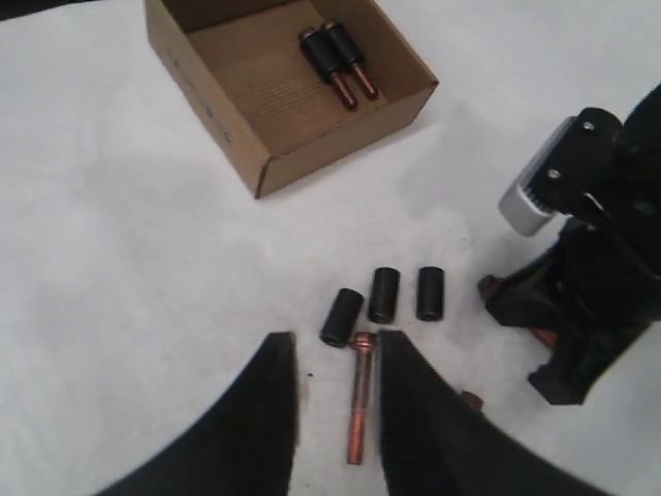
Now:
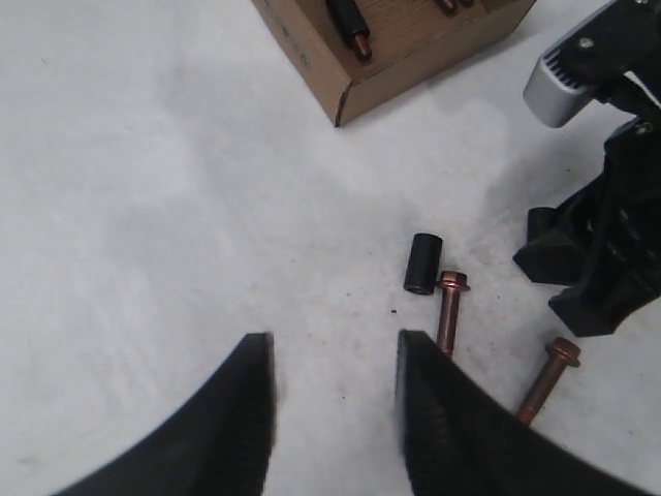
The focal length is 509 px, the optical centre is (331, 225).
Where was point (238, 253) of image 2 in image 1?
[152, 321]
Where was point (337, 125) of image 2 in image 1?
[257, 197]
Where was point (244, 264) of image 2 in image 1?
[158, 332]
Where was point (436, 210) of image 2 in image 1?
[350, 276]
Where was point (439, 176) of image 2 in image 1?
[352, 245]
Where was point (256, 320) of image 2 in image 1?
[168, 390]
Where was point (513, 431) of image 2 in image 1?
on the gripper
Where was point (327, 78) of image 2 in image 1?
[247, 153]
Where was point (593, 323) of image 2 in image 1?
moved
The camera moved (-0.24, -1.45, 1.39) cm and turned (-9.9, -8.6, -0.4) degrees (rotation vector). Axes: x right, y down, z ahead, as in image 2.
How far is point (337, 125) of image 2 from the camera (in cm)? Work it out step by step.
Match in image 1: (257, 197)
Lens distortion: small
Without the rotation = (257, 197) rotated by (9.9, 8.6, 0.4) degrees = (334, 107)
Parallax in y = 107 - 125 = -18 px
Pixels from centre = 107 - 225 = -118 px
Depth = (focal length * move down - pixels from centre * move ahead) / parallax = (509 * (-1.45) - (-118) * 1.39) / (-18) = (-738.05 - (-164.02)) / (-18) = -574.03 / (-18) = 31.9 cm
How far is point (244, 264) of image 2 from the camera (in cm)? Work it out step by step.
Match in image 1: (158, 332)
Lens distortion: small
Without the rotation = (158, 332) rotated by (9.9, 8.6, 0.4) degrees = (242, 239)
Parallax in y = 239 - 264 = -25 px
Pixels from centre = 239 - 225 = 14 px
Depth = (focal length * move down - pixels from centre * move ahead) / parallax = (509 * (-1.45) - 14 * 1.39) / (-25) = (-738.05 - 19.46) / (-25) = -757.51 / (-25) = 30.3 cm
